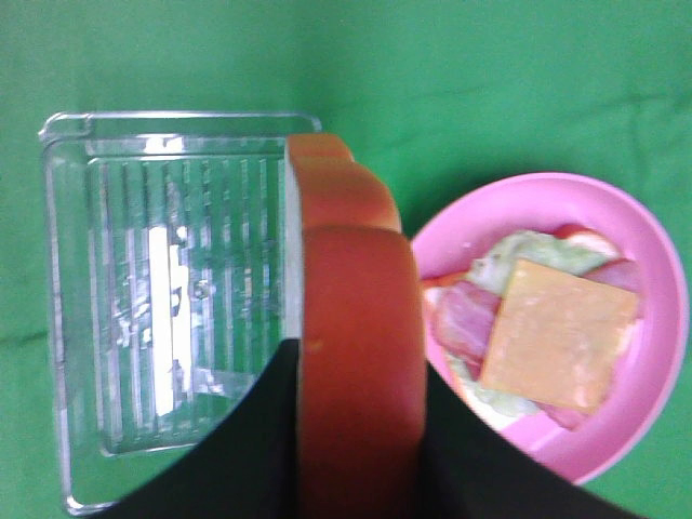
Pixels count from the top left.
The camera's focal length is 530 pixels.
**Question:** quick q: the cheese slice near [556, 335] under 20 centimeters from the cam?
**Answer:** No

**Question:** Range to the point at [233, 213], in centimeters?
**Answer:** About 31.9 centimeters

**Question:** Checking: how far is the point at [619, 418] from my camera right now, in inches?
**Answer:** About 14.3 inches

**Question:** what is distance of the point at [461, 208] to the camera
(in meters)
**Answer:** About 0.321 meters

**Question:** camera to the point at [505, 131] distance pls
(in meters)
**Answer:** About 0.347 meters

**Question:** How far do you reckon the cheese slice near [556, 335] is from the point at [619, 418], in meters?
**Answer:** About 0.090 meters

